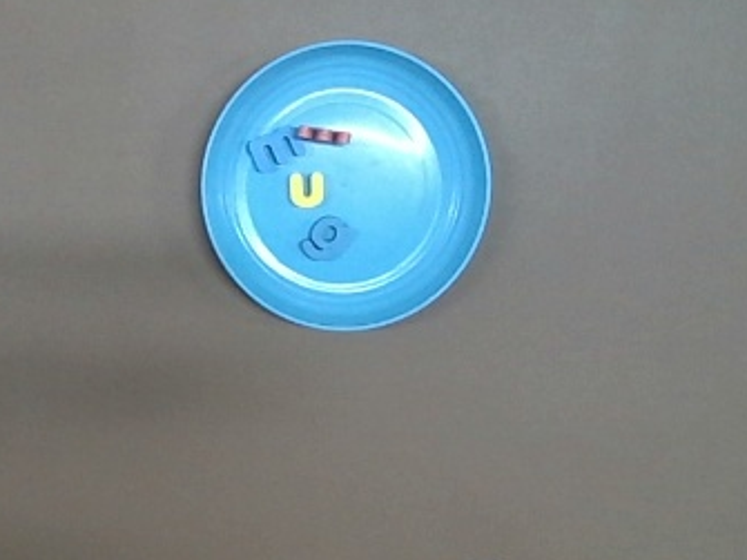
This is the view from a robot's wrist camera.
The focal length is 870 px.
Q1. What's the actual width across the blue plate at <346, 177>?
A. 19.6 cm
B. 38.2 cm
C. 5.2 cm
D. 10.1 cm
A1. A

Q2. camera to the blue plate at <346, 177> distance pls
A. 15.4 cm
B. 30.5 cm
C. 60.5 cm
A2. C

